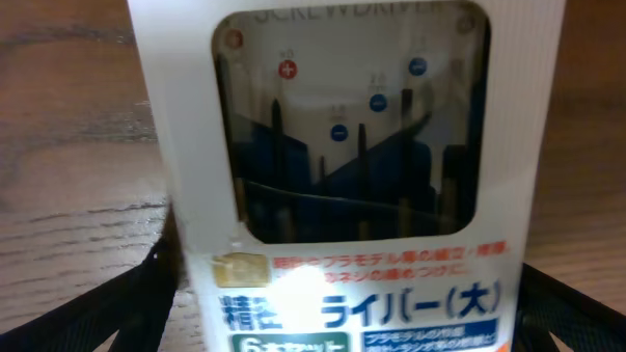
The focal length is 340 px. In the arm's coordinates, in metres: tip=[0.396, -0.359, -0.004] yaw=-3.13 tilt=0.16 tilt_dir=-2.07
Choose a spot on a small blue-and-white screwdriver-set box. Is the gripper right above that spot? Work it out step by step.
Small blue-and-white screwdriver-set box: pixel (349, 90)
Spot straight below the gripper: (328, 287)
Offset right in the image ≈ 0.004 m
Offset up in the image ≈ 0.055 m
Image right, in the arm's axes = (cos(yaw), sin(yaw)) = (cos(-3.13), sin(-3.13)) = (-1.000, -0.012)
Image up, in the arm's axes = (-sin(yaw), cos(yaw)) = (0.012, -1.000)
Move = offset right · image right + offset up · image up = 0.004 · (-1.000, -0.012) + 0.055 · (0.012, -1.000) = (-0.003, -0.055) m
Goal = tip + move = (0.396, -0.359) + (-0.003, -0.055) = (0.393, -0.414) m
Length of the move = √((-0.003)² + (-0.055)²) = 0.055 m
Lined up (within 0.02 m)? 0.055 ≥ 0.02, so no
